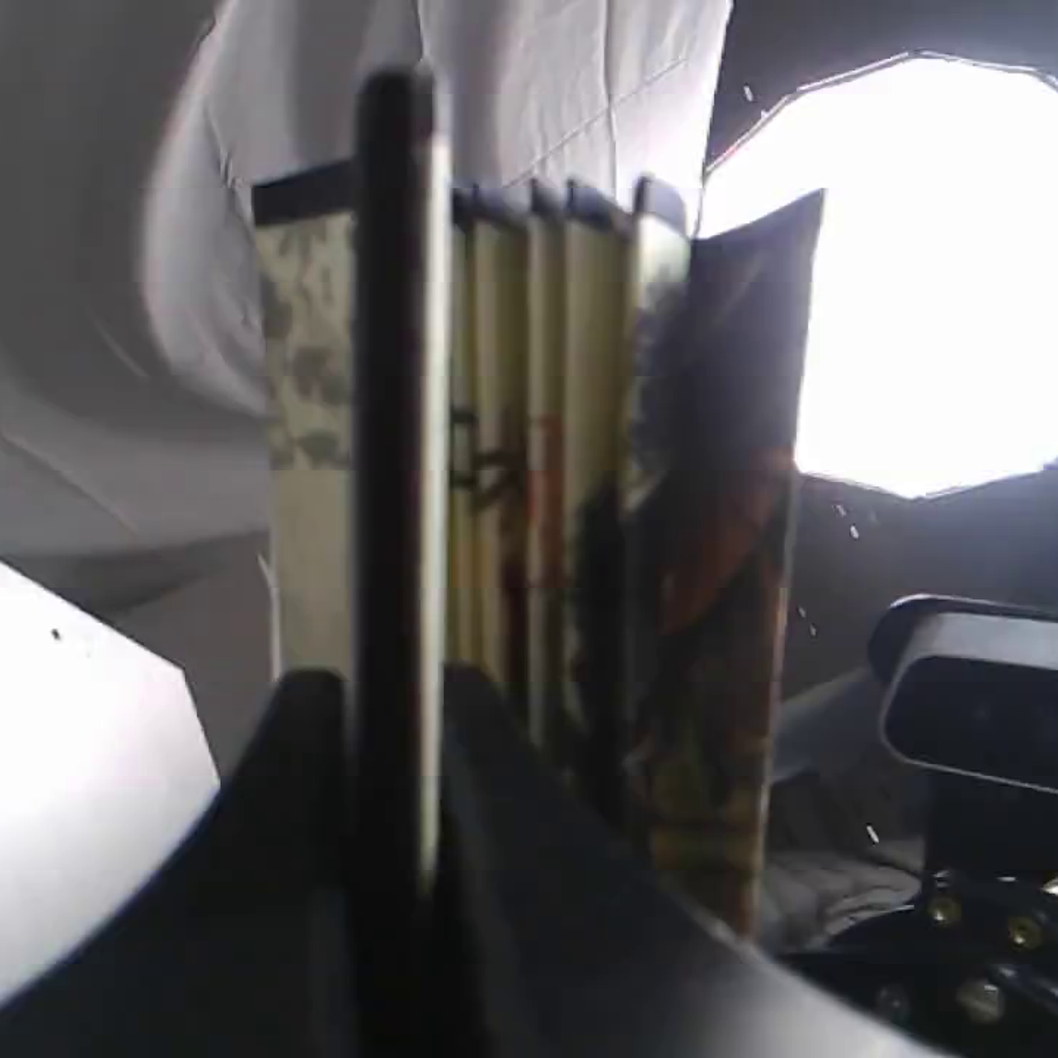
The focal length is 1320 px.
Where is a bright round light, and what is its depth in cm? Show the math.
Position in the image: (930, 281)
Edge pixels: (869, 66), (1041, 469)
Size in pixels = √((1041 − 869)² + (469 − 66)²) = 438 px
Actual size ≈ 78.6 cm
Distance = focal length × actual size / size in pixels = 1320 × 78.6 / 438 = 236.9 cm
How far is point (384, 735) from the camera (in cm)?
9.2
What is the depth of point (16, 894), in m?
0.427
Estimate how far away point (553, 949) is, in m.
0.072
